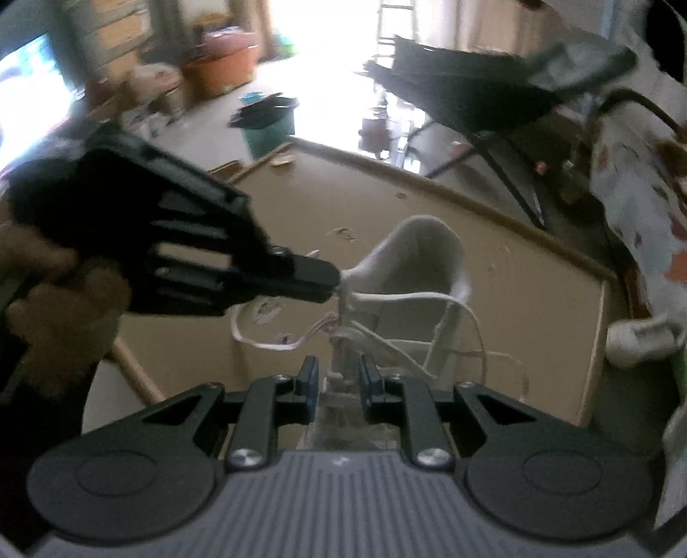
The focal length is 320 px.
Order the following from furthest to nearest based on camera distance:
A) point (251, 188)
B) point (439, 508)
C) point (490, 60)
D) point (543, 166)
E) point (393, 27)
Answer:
point (393, 27) > point (543, 166) > point (490, 60) > point (251, 188) > point (439, 508)

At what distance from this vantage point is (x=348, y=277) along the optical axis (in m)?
0.182

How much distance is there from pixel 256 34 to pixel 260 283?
3.244 metres

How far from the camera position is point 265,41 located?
92.28 inches

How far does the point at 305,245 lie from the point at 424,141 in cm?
121.9

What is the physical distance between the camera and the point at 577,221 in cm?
97.2

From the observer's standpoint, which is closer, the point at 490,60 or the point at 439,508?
the point at 439,508

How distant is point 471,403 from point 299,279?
0.117m

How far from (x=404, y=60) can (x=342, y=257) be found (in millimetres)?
1023

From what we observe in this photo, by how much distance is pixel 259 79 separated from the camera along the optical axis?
6.726ft

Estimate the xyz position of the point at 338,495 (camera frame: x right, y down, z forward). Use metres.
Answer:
(0.000, 0.034, 0.044)

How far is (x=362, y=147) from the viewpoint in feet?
4.305

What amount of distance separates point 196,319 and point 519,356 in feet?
0.931

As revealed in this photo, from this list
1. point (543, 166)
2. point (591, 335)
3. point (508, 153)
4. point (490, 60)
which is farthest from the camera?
point (508, 153)

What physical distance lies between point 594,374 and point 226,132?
1.779 metres

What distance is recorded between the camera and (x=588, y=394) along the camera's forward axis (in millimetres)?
199

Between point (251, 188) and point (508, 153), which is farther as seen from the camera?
point (508, 153)

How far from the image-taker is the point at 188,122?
1.669 meters

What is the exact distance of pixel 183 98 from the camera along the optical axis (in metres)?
1.714

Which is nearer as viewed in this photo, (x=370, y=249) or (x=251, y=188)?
(x=370, y=249)

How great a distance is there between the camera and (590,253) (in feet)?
2.870

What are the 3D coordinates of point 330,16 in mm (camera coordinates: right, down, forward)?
(-92, -2715, 2313)

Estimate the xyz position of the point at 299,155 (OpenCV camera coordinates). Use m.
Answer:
(-0.057, -0.191, 0.426)
